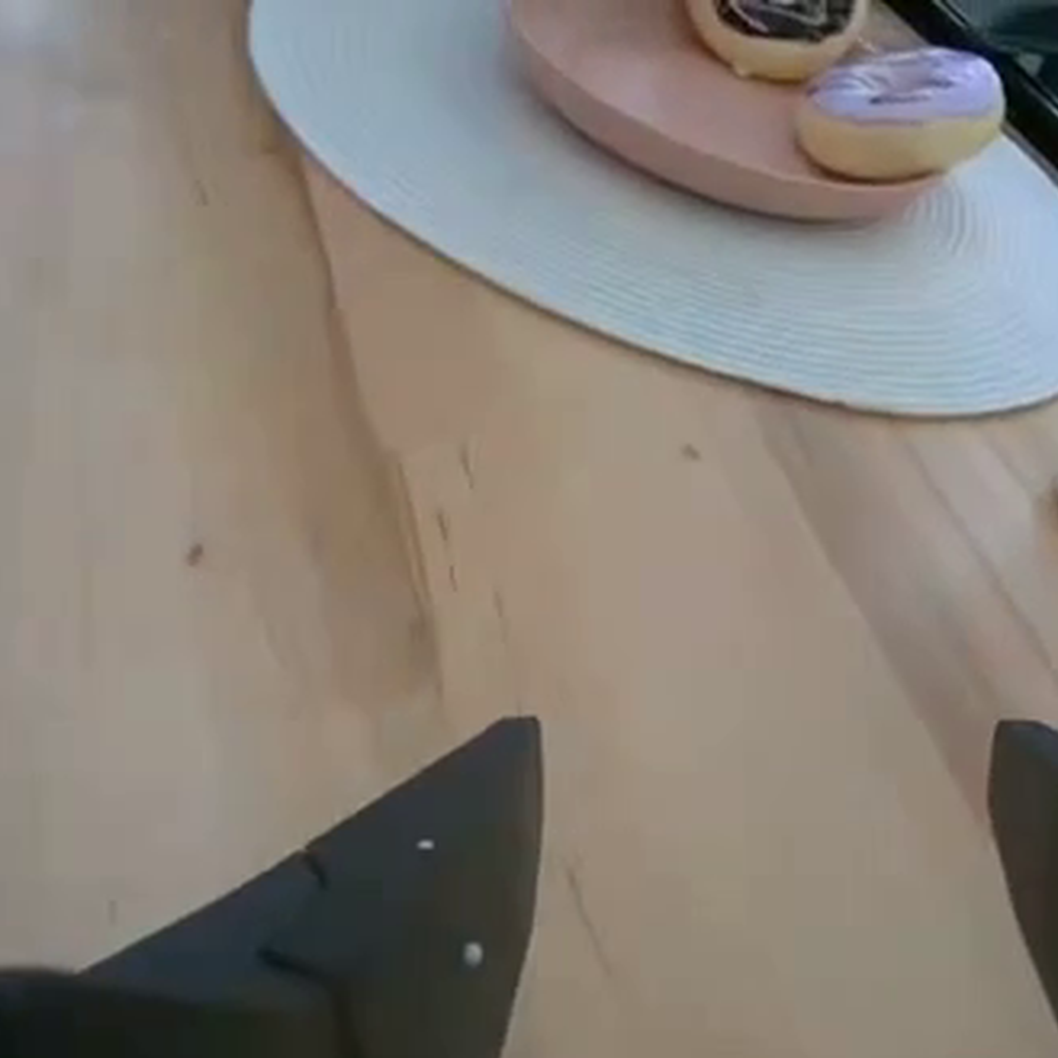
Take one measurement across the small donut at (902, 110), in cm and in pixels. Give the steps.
Real size ≈ 7.8 cm
Edges: (799, 114), (1001, 114)
Size in the image = 1001 − 799 = 202 px
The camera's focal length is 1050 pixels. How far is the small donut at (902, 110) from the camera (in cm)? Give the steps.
Depth = focal length × real size ÷ size in the image = 1050 × 7.8 ÷ 202 = 40.5 cm
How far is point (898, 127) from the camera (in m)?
0.391
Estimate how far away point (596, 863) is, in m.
0.201
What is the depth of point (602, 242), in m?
0.346
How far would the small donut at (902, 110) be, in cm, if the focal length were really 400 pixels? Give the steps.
Depth = focal length × real size ÷ size in the image = 400 × 7.8 ÷ 202 = 15.4 cm
